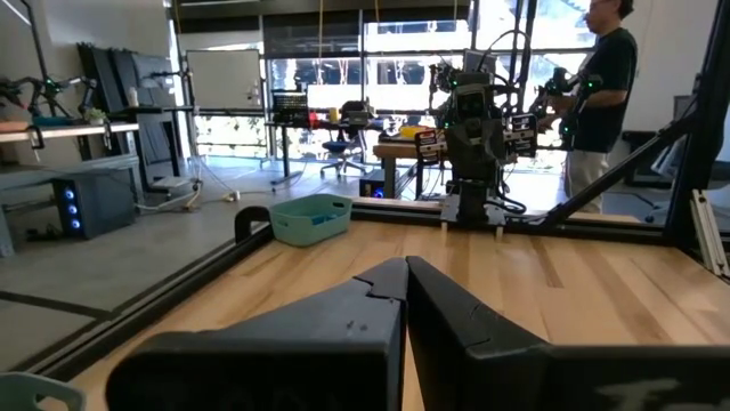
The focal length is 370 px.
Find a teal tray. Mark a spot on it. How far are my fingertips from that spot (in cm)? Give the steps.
Where the fingertips would meet: at (403, 274), depth ~ 11.0 cm
Teal tray: at (317, 223), depth ~ 71.0 cm
Ahead = object depth - fingertip depth = 71.0 - 11.0 = 60.0 cm
Right of the fingertips ~ -10.8 cm
Down from the fingertips ~ 0.8 cm
Distance = sqrt(ahead**2 + right**2 + down**2) = sqrt(60.0**2 + (-10.8)**2 + 0.8**2) = 61.0 cm
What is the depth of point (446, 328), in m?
0.07
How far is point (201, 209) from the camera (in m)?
3.65
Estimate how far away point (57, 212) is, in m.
3.06
